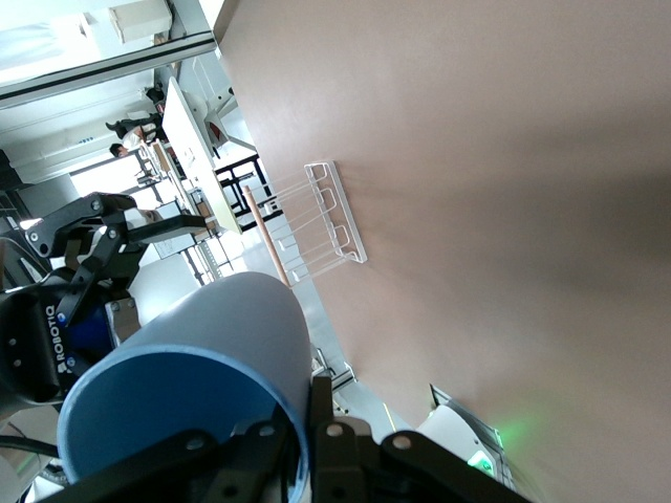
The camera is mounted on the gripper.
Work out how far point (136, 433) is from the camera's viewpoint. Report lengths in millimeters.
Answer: 157
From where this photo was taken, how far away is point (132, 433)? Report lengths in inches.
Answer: 6.1
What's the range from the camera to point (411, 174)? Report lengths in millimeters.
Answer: 609
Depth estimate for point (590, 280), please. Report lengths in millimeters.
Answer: 413
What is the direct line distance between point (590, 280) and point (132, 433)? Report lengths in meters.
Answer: 0.428
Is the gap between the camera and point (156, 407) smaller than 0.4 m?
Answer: Yes
